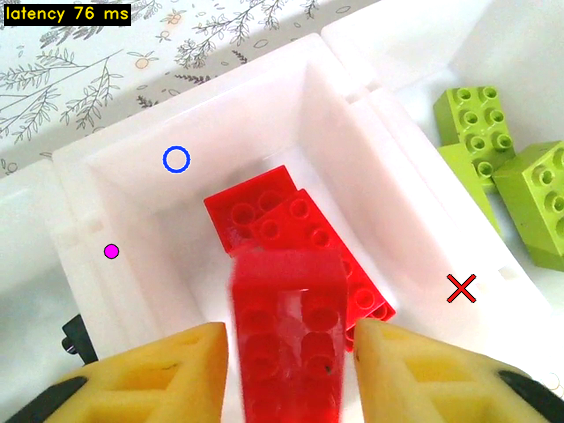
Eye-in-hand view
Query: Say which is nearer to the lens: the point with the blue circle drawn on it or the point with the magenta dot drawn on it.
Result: The point with the magenta dot drawn on it
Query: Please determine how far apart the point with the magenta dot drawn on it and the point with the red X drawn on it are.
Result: 12.8 cm
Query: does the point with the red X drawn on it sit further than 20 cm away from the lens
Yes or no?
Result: No
